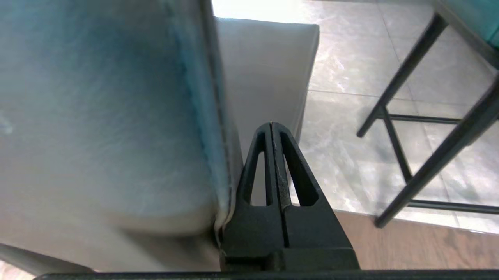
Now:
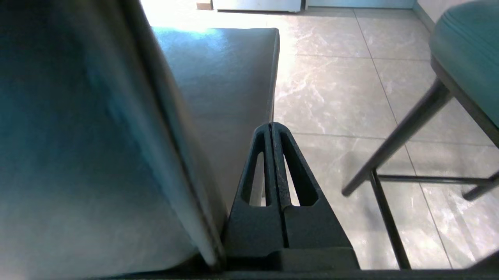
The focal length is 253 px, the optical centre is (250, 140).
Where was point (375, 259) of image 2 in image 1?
[382, 181]
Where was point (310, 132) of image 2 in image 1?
[331, 91]
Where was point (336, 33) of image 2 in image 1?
[358, 16]
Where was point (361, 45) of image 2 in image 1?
[380, 26]
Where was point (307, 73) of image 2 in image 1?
[329, 46]
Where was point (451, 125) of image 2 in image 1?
[457, 91]
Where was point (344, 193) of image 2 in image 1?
[358, 135]
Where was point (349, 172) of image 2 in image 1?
[364, 121]
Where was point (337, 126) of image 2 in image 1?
[355, 87]
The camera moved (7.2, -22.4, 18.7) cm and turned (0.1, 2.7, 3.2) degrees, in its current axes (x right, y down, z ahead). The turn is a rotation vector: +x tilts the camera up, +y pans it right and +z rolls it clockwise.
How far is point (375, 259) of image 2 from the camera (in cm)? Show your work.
Match in image 1: (382, 181)
Lens distortion: small
Corrected for the turn = (382, 181) rotated by (-0.1, -2.7, -3.2) degrees = (369, 174)
Parallax in y = 174 − 259 = -85 px
Pixels from centre = 174 − 140 = 34 px
Depth = (focal length × move down − pixels from centre × move ahead) ÷ parallax = (253 × (-22.4) − 34 × 18.7) ÷ (-85) = (-5667.2 − 635.8) ÷ (-85) = -6303 ÷ (-85) = 74.2 cm
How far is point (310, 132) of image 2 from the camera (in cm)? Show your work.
Match in image 1: (331, 91)
Lens distortion: small
Corrected for the turn = (331, 91) rotated by (-0.1, -2.7, -3.2) degrees = (315, 88)
Parallax in y = 88 − 132 = -44 px
Pixels from centre = 88 − 140 = -52 px
Depth = (focal length × move down − pixels from centre × move ahead) ÷ parallax = (253 × (-22.4) − (-52) × 18.7) ÷ (-44) = (-5667.2 − (-972.4)) ÷ (-44) = -4694.8 ÷ (-44) = 106.7 cm
